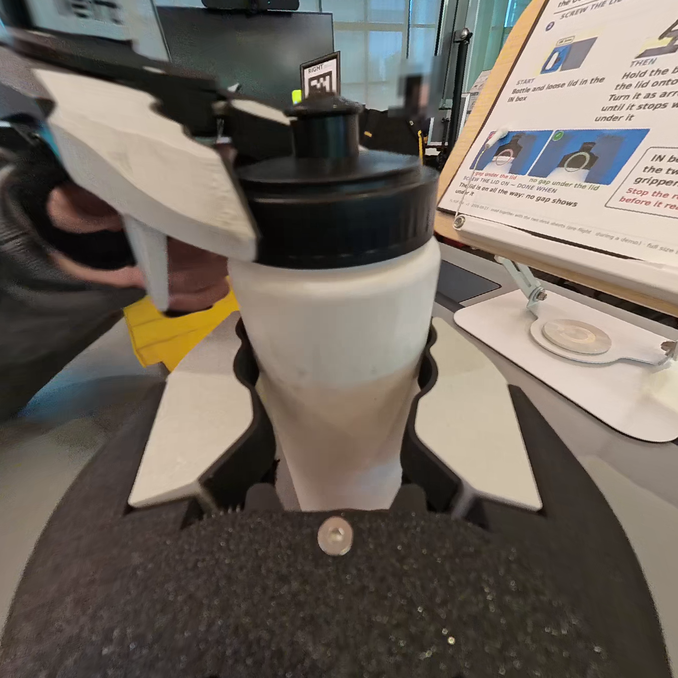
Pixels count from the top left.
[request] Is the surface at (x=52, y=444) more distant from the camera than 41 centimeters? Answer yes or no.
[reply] No.
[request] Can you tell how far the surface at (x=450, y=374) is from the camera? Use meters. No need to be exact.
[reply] It's 0.09 meters away.
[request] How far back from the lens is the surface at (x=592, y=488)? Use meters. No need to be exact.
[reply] About 0.06 meters from the camera.
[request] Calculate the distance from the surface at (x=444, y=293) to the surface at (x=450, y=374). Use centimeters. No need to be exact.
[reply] Looks like 38 centimeters.
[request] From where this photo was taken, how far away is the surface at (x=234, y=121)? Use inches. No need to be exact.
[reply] 5 inches from the camera.
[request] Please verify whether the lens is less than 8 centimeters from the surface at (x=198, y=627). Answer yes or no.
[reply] Yes.
